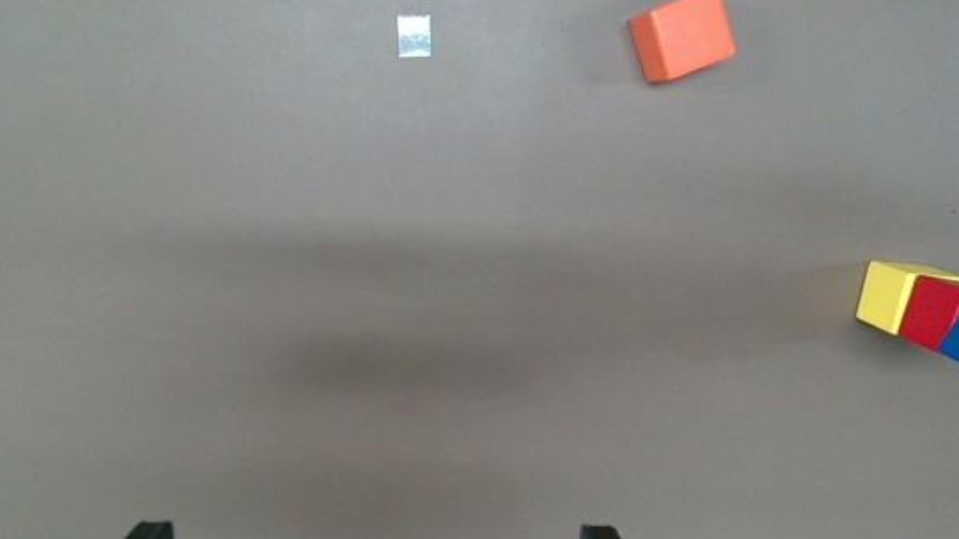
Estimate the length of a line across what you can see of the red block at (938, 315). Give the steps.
True size ≈ 5.1 cm
Edge pixels: (928, 348), (950, 281)
Size in pixels = √((950 − 928)² + (348 − 281)²) = 71 px
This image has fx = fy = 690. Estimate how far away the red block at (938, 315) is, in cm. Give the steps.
Distance = focal length × true size / size in pixels = 690 × 5.1 / 71 = 49.6 cm
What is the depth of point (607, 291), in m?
0.56
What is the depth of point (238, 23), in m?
0.51
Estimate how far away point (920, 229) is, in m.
0.55
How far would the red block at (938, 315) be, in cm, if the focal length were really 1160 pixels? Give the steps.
Distance = focal length × true size / size in pixels = 1160 × 5.1 / 71 = 83.3 cm
